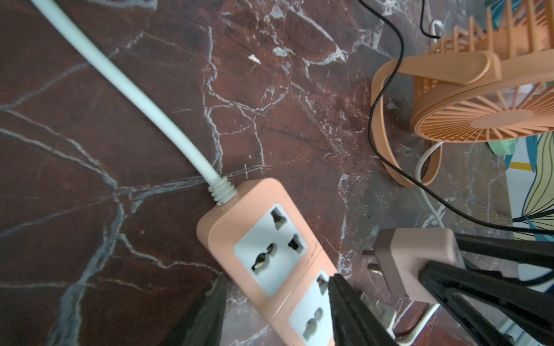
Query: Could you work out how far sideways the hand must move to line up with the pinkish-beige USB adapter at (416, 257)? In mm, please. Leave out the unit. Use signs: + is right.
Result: +88
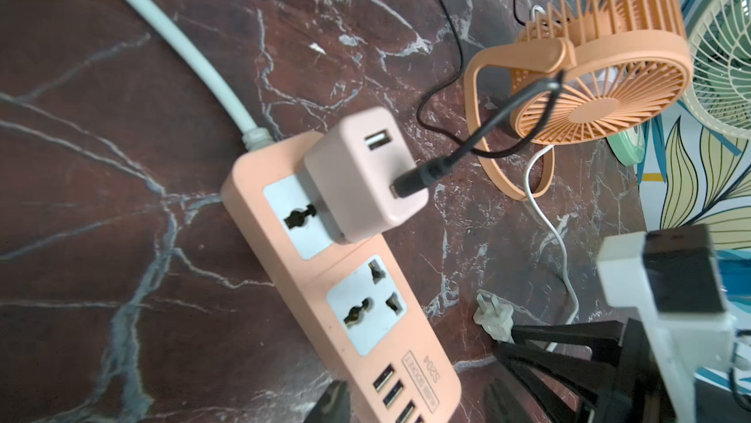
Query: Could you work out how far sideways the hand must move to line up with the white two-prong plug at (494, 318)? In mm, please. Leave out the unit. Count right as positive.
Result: +65
